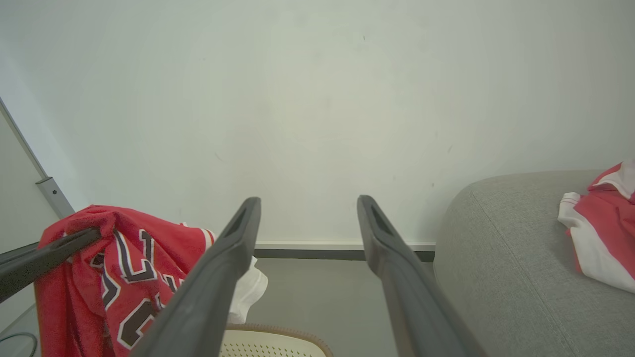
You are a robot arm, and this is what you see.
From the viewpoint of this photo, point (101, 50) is 22.2 inches away.
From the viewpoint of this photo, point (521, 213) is 13.2 inches away.
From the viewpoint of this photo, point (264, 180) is 25.9 inches away.
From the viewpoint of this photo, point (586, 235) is 9.4 inches away.
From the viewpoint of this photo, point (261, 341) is 18.0 inches away.
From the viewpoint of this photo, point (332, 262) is 29.9 inches away.
